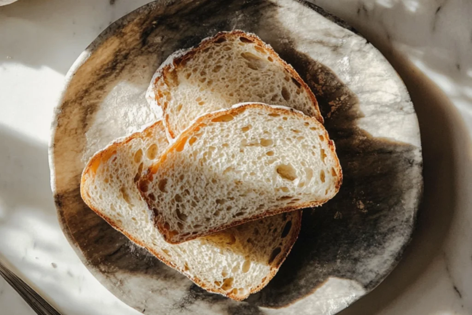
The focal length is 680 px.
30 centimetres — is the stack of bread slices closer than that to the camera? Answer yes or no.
no
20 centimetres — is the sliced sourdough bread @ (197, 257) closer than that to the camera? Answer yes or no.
no
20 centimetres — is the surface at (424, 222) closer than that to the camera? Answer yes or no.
no
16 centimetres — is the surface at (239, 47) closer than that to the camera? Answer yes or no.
no
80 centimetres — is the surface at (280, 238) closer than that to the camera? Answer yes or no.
yes
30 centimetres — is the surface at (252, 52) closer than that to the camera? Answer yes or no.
no
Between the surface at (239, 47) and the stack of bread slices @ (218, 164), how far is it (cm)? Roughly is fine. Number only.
7
